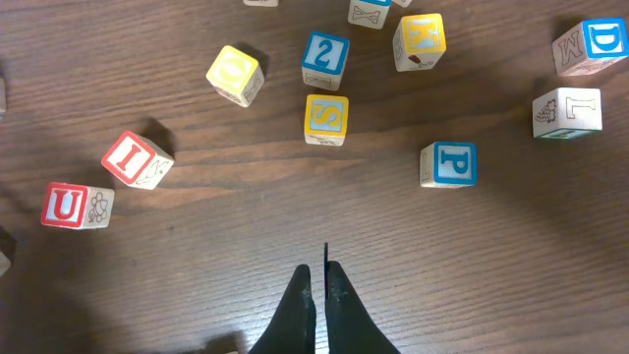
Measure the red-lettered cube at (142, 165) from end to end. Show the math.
Physical span ≈ 4.1 cm
Endpoints: (115, 144), (160, 180)
Apparent span = √((160 - 115)² + (180 - 144)²) = 58 px
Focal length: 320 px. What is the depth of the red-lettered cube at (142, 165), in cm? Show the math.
Distance from the camera = focal length · physical span / apparent span = 320 · 4.1 / 58 = 22.6 cm
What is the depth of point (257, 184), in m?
0.252
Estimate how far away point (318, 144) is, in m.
0.253
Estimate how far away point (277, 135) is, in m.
0.257
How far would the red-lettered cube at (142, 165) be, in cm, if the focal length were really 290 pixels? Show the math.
Distance from the camera = focal length · physical span / apparent span = 290 · 4.1 / 58 = 20.5 cm
